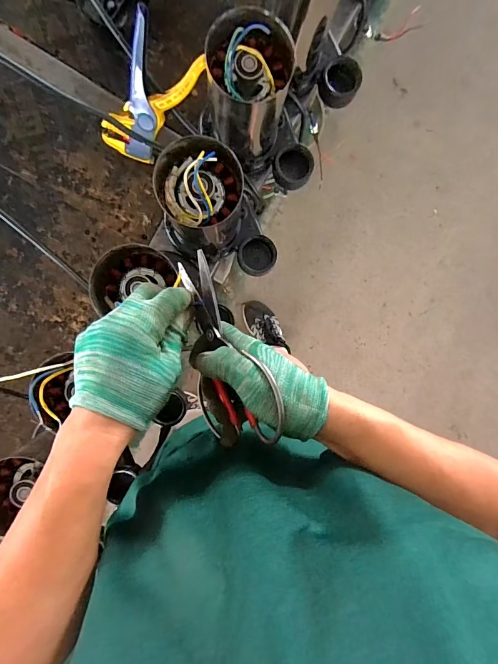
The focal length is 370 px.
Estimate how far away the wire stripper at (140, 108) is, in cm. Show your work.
Edges: (146, 7), (104, 143)
Real size ≈ 17.8 cm
Apparent size = sqrt((146 - 104)^2 + (143 - 7)^2) = 142 px
Depth = focal length * real size / apparent size = 370 * 17.8 / 142 = 46.4 cm
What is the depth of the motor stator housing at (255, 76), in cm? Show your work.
Edges: (261, 7), (225, 144)
Real size ≈ 17.1 cm
Apparent size = sqrt((261 - 225)^2 + (144 - 7)^2) = 142 px
Depth = focal length * real size / apparent size = 370 * 17.1 / 142 = 44.6 cm
